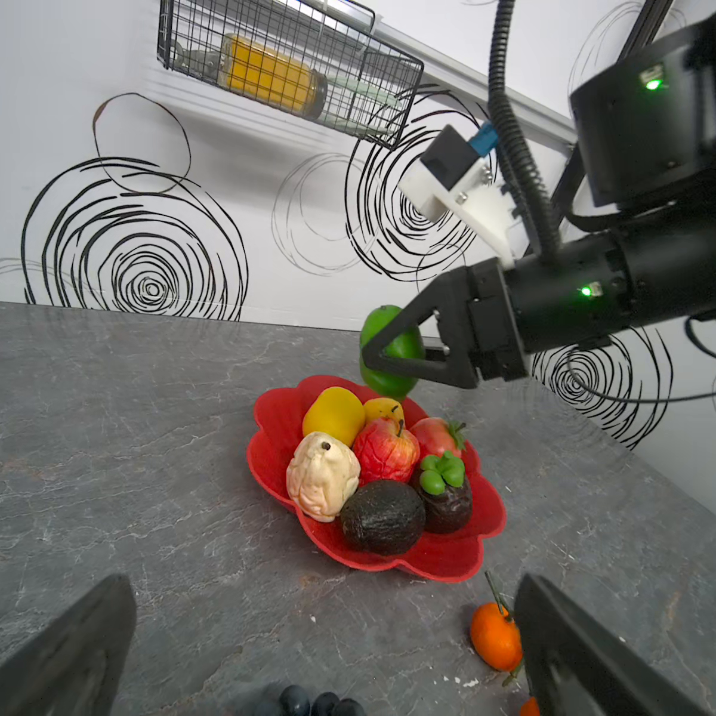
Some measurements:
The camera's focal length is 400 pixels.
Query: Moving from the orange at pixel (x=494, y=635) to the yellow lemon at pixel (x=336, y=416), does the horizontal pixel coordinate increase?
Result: no
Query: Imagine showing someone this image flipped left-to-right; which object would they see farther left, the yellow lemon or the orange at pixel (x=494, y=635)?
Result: the orange
